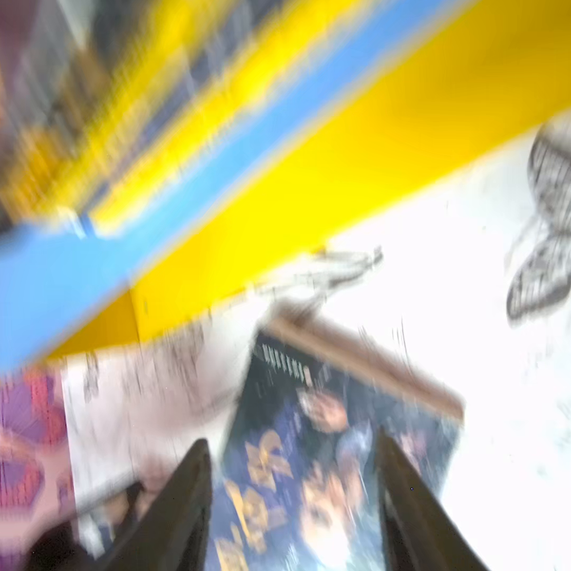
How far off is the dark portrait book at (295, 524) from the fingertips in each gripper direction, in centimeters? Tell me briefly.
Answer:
0 centimeters right, 17 centimeters down and 8 centimeters forward to get there.
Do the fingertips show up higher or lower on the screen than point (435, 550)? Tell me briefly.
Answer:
The fingertips are higher in the picture.
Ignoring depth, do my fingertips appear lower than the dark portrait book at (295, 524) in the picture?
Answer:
No.
